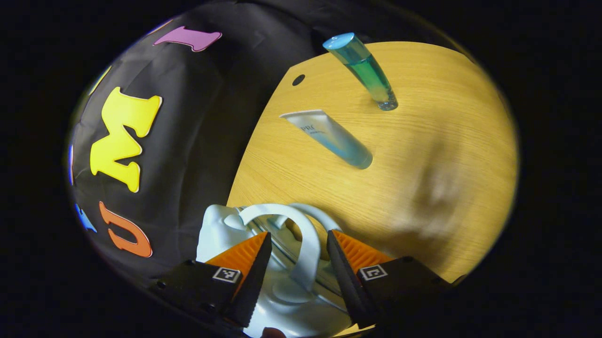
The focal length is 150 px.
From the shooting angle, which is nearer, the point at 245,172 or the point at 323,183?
the point at 323,183

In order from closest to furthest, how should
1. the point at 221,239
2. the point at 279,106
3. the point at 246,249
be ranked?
the point at 246,249, the point at 221,239, the point at 279,106

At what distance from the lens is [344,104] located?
21.5 centimetres

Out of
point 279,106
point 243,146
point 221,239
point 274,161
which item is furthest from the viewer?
point 243,146

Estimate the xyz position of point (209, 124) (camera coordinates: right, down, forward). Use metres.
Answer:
(-0.287, -0.166, 0.387)

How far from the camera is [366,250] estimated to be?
0.08 meters

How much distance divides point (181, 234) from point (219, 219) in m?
0.51

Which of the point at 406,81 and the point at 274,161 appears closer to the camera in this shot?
the point at 406,81

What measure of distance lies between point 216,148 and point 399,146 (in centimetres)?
48.5

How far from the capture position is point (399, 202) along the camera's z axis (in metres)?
0.12

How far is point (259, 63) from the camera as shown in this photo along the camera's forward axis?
0.40m

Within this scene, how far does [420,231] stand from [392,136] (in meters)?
0.12

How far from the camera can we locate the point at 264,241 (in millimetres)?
107

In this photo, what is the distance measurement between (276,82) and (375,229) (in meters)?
0.59

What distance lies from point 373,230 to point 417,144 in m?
0.12

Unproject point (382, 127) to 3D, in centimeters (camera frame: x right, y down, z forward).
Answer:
(10.3, -6.1, 16.0)

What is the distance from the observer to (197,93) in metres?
0.32

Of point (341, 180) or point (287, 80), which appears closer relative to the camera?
point (341, 180)

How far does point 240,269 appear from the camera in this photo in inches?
2.57

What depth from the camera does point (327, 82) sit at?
0.27m

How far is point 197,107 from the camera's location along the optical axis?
341 millimetres

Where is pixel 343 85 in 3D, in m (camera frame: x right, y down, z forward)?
(0.081, -0.184, 0.230)

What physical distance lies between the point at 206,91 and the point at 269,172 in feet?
1.23
